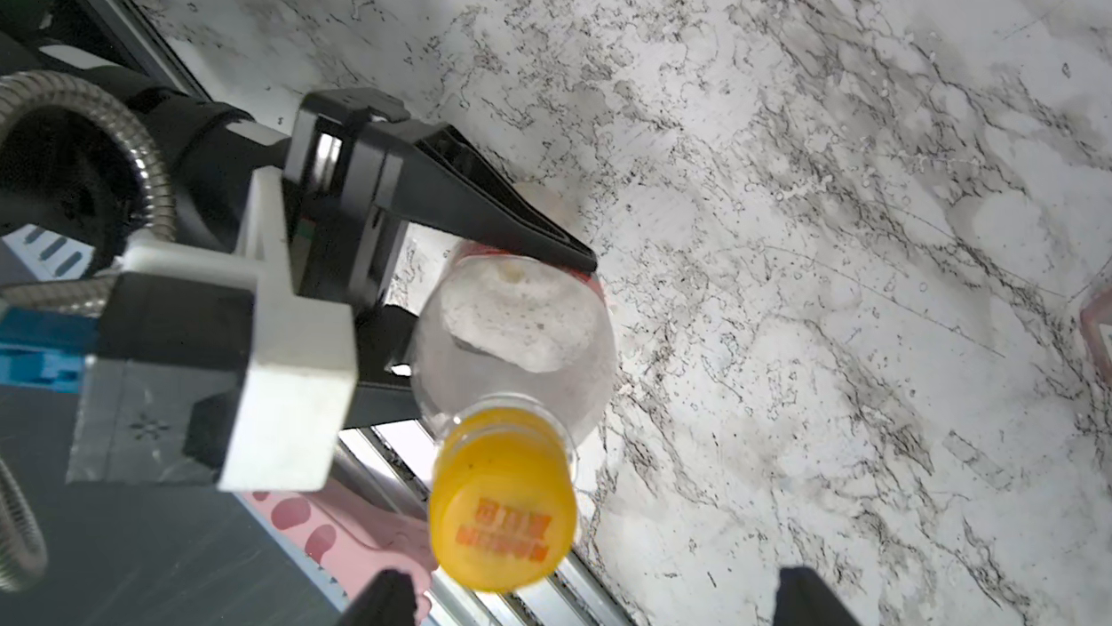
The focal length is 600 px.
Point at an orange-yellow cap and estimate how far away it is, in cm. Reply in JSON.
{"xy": [504, 502], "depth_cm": 11.8}
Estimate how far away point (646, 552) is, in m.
0.379
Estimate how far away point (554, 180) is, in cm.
34.7
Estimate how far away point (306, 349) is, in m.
0.131
